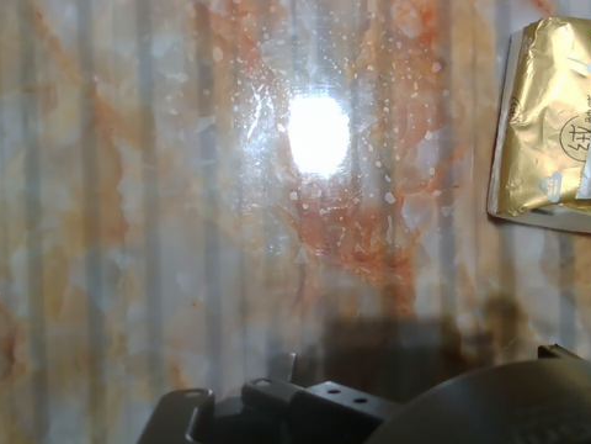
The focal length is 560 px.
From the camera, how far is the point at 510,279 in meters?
0.421

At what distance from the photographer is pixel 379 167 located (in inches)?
16.74

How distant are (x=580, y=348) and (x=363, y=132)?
0.235 m

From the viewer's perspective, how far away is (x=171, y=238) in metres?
0.433

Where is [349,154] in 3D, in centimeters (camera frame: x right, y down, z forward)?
(4.1, -5.2, 42.6)

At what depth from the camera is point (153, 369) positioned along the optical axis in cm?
43.6

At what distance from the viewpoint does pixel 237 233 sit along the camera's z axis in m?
0.431

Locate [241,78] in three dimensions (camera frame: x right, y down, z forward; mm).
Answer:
(-41, -110, 429)

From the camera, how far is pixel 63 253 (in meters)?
0.438

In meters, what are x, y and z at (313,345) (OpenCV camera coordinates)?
(0.014, 0.096, 0.430)

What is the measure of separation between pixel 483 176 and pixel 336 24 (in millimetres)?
162

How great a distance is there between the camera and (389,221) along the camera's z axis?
1.397 feet

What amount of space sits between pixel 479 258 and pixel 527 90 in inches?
5.03

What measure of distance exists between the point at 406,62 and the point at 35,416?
39.4cm

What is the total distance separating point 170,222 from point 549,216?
0.917 feet

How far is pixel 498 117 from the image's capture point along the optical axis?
1.377ft

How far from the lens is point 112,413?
0.438 m

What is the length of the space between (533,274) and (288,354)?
19.8cm
